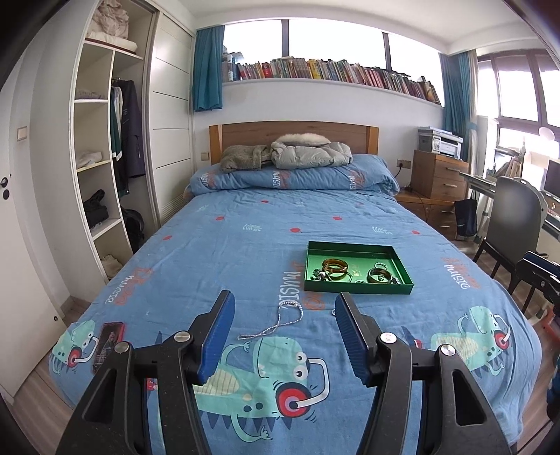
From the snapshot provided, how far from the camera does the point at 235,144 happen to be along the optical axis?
1.810 meters

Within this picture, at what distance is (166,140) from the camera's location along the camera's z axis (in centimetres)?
137.8

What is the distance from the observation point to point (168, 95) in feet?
4.131

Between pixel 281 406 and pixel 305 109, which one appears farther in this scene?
pixel 305 109

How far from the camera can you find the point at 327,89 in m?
1.606

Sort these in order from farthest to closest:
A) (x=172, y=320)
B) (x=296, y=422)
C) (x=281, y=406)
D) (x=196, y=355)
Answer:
(x=172, y=320), (x=281, y=406), (x=296, y=422), (x=196, y=355)

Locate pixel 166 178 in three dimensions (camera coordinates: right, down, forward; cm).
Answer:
(-92.9, -47.4, 146.9)

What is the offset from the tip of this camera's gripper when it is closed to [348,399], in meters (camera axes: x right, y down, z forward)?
(0.110, 0.243, 0.154)

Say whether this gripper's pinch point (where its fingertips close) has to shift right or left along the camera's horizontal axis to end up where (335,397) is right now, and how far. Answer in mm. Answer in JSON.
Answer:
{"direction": "right", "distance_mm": 87}

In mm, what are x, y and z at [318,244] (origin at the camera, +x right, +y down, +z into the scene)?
(113, 20, 718)

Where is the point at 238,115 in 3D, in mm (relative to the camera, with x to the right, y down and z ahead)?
(-422, -1136, 1728)

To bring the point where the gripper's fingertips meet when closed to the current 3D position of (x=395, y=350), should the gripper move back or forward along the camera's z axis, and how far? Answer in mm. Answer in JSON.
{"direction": "back", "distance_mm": 62}

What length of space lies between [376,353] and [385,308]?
0.463 meters

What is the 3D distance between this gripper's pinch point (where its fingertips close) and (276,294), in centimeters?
41.1

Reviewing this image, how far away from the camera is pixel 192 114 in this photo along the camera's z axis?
5.566ft

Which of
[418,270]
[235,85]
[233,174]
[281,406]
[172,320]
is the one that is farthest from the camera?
[235,85]

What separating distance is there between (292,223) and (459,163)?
5.978 feet

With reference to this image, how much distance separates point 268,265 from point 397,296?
38.2cm

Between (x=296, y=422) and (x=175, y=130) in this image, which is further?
(x=175, y=130)

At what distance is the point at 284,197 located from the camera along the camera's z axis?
1309 mm

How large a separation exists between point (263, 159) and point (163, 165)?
2.568ft

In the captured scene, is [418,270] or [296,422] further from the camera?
[418,270]

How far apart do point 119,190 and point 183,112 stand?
990mm

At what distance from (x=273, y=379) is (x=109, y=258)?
1452mm

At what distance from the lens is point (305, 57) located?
157.9cm

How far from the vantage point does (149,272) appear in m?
0.617

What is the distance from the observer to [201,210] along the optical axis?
113.4cm
